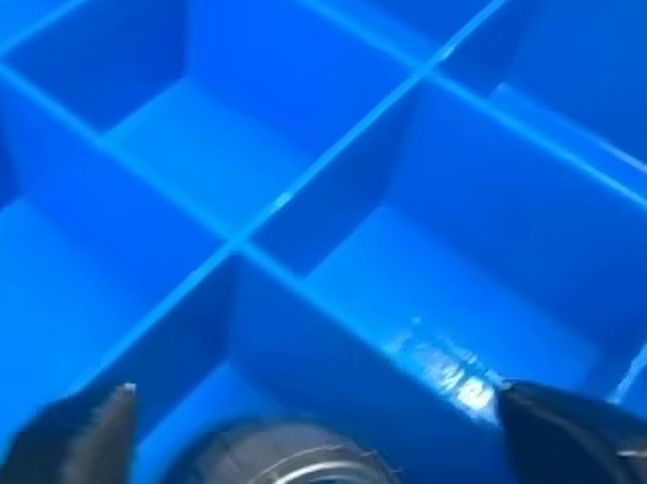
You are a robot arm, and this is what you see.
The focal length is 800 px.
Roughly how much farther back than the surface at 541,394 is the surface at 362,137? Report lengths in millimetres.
38 millimeters.

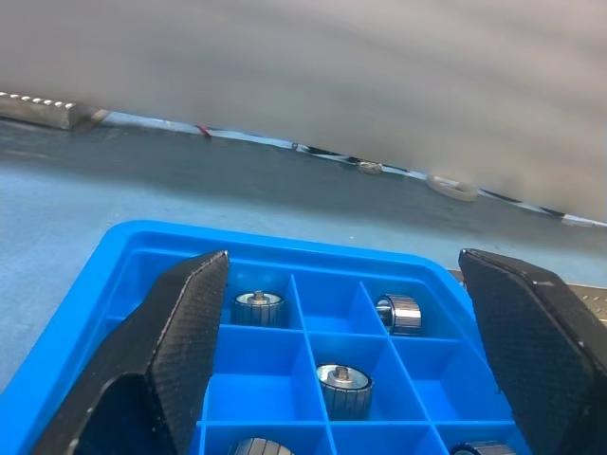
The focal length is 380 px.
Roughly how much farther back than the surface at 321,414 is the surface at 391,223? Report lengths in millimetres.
304 millimeters.

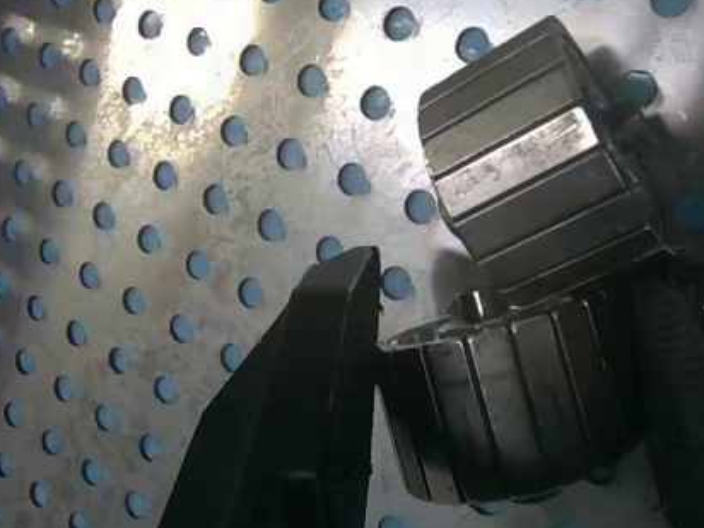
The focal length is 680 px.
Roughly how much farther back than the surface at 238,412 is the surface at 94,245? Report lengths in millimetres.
96 millimeters.

